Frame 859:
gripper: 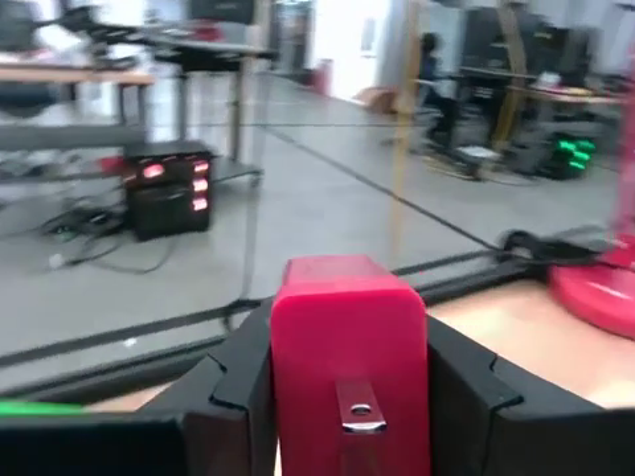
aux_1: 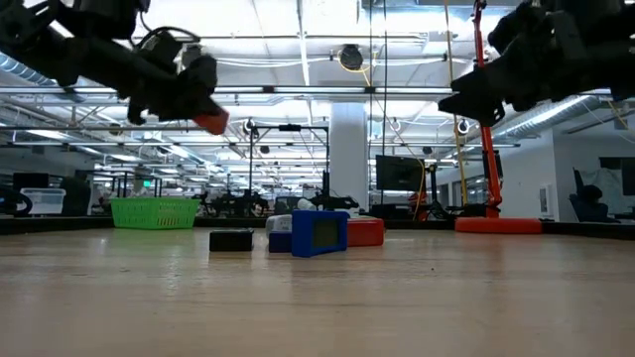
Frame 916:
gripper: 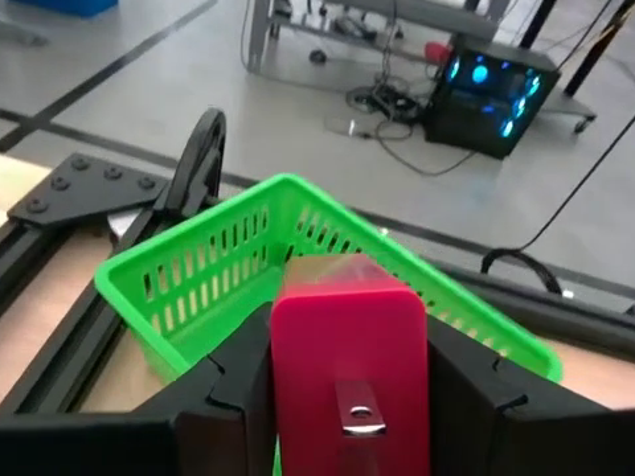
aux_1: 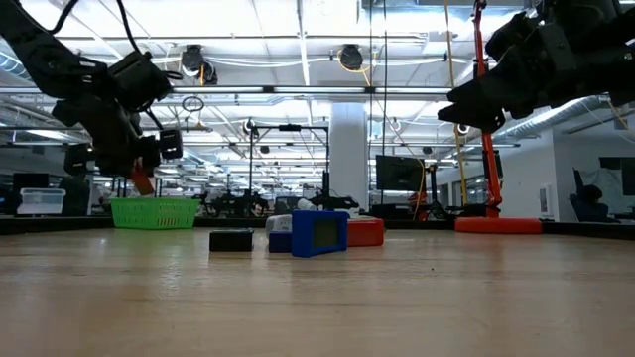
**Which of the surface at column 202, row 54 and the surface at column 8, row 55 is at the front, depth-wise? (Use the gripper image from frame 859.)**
the surface at column 8, row 55

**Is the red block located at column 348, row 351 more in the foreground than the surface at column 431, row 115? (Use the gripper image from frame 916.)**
yes

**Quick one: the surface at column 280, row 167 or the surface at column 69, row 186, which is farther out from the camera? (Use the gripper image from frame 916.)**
the surface at column 280, row 167

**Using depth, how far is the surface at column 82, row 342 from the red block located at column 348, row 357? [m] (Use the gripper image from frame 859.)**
1.76 metres

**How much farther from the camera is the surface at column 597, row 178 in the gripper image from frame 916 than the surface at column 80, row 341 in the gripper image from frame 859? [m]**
0.83 metres

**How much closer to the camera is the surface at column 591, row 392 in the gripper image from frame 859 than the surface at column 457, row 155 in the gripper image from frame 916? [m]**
1.84 metres

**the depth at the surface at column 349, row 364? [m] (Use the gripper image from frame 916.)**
0.08 metres

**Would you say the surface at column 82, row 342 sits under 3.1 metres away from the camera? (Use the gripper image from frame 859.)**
yes

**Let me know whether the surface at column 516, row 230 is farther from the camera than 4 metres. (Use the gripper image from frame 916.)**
no

